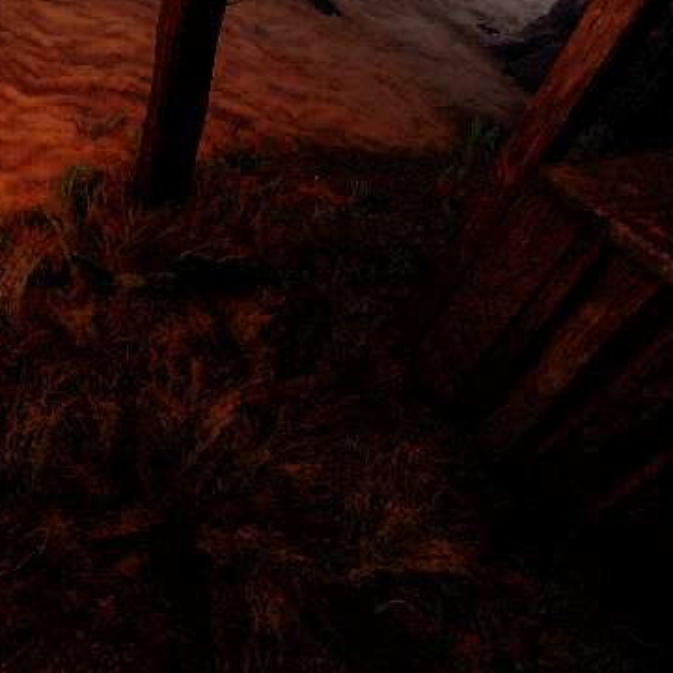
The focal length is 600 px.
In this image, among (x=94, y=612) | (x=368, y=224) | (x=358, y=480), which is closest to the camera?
(x=94, y=612)

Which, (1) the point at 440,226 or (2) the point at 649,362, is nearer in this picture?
(2) the point at 649,362

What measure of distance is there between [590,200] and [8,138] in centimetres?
230

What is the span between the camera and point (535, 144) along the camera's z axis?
181cm

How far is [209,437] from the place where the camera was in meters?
1.49

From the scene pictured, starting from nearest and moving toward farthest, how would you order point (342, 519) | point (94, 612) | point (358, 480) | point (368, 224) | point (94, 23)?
point (94, 612), point (342, 519), point (358, 480), point (368, 224), point (94, 23)

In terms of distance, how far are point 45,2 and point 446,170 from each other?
259cm

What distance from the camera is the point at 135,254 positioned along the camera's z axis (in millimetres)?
2001

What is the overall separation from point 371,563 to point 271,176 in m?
2.09

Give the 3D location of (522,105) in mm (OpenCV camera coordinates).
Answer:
(1935, -2392, 5996)

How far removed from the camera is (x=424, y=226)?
3.32 meters

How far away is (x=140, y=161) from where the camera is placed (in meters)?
2.41

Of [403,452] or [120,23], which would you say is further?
[120,23]

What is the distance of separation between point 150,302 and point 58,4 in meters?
2.63

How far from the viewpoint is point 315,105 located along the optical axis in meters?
3.94

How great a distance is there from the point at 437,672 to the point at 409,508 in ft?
1.54

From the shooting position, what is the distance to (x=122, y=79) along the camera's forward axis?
3.19 meters

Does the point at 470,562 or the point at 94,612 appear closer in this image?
the point at 94,612

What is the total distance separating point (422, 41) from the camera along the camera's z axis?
6.27 m

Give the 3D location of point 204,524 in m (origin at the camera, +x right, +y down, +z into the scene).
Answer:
(-0.33, 0.47, 1.54)

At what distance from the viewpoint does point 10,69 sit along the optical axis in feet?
9.48

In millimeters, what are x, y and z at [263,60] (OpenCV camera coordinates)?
(-507, -1964, 4188)

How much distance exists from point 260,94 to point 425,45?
126 inches
